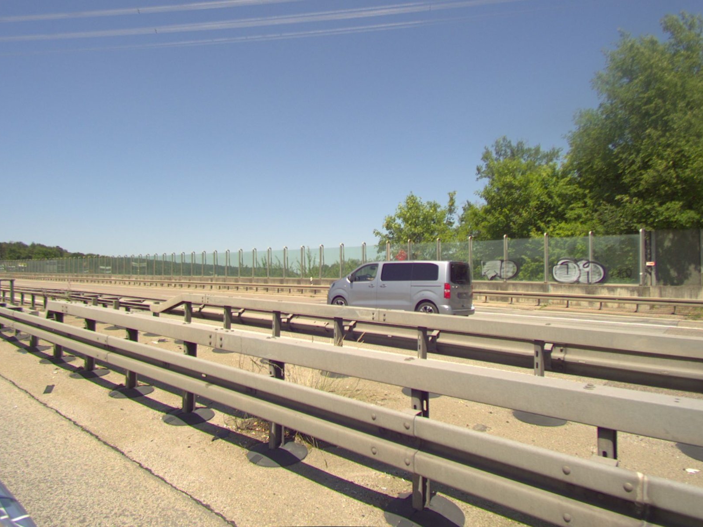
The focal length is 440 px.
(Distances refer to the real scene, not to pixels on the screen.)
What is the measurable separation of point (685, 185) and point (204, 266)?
37244 millimetres

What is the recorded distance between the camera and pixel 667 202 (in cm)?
2082

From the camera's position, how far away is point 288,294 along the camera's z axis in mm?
33556

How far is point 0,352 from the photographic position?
24.3 ft

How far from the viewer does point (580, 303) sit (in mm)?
10948

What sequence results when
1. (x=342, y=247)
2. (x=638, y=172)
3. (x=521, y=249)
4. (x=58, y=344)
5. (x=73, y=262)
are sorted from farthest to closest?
(x=73, y=262)
(x=342, y=247)
(x=521, y=249)
(x=638, y=172)
(x=58, y=344)

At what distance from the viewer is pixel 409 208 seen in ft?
105

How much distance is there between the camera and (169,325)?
38.2 feet

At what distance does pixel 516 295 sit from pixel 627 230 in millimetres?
14420

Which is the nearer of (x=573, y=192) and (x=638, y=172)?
(x=638, y=172)

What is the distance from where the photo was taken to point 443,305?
40.3ft

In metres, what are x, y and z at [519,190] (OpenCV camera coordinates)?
(10.77, -4.58, 28.72)

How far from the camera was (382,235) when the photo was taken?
108 feet

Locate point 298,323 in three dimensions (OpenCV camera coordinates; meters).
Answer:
(-0.85, 0.94, 6.97)

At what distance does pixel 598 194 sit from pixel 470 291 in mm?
16391

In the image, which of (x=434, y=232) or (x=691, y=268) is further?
(x=434, y=232)

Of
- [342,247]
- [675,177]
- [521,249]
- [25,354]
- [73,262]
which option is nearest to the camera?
[25,354]

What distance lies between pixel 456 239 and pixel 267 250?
1536 centimetres

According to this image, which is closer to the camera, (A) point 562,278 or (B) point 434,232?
(A) point 562,278

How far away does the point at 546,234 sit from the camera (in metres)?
22.9

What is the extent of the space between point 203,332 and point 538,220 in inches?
896

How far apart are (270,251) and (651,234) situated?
25886 mm

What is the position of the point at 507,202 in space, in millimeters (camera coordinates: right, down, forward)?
(9302, -3547, 26610)
